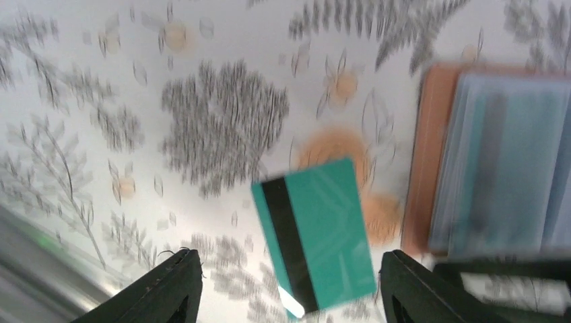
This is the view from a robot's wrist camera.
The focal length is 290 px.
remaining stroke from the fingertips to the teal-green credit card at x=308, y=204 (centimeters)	5.6
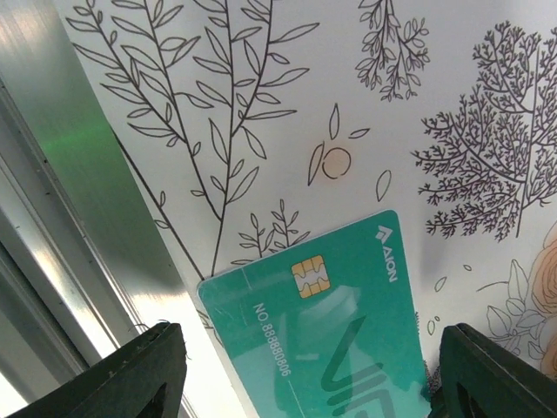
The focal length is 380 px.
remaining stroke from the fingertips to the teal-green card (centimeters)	0.9
